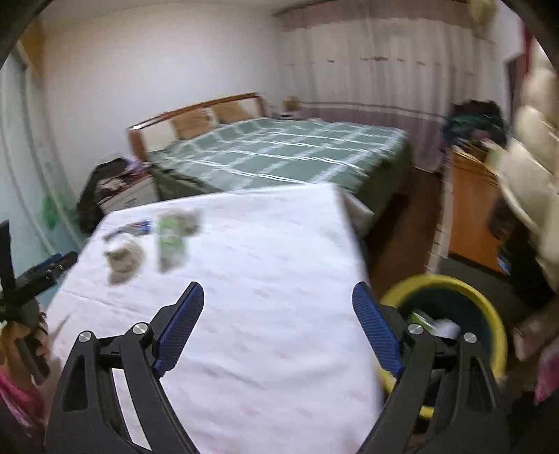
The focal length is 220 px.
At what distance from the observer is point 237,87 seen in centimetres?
246.4

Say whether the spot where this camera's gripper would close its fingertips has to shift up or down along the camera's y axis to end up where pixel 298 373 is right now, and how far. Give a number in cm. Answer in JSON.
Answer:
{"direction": "down", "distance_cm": 9.9}

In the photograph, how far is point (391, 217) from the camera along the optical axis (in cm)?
162.4

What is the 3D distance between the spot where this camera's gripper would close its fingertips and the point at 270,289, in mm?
134

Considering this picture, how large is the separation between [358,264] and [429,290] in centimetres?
14.4

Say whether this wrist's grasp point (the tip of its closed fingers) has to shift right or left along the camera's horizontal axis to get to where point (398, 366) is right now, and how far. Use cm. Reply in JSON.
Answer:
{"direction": "right", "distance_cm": 4.1}

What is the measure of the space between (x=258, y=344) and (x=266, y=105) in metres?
3.37

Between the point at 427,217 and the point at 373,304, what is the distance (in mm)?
1927

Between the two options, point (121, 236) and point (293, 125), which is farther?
point (293, 125)

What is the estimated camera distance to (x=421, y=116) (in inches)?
75.31

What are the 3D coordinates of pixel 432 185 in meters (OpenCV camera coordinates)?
(1.775, -0.485, 1.963)

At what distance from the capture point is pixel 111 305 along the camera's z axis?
248mm

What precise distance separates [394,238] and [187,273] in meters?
1.50

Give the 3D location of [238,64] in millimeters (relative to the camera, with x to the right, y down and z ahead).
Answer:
(-542, -2292, 2319)

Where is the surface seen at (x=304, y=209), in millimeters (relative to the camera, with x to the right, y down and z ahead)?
(48, -34, 380)

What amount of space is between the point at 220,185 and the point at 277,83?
2.77 m

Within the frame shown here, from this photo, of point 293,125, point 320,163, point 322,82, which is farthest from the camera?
point 322,82

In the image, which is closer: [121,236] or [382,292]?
[121,236]

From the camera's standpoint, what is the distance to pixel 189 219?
0.37 meters

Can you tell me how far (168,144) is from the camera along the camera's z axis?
204.1 centimetres

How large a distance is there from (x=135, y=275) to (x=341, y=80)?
125.56 inches

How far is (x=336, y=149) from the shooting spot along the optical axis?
1247mm

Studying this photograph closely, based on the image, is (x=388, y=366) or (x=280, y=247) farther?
(x=280, y=247)

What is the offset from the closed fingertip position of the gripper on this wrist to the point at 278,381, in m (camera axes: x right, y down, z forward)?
(-0.001, 0.105, 0.033)

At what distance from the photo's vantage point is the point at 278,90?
9.699 ft

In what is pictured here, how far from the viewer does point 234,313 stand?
233 mm

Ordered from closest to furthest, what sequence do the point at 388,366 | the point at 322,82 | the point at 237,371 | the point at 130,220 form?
the point at 388,366 < the point at 237,371 < the point at 130,220 < the point at 322,82
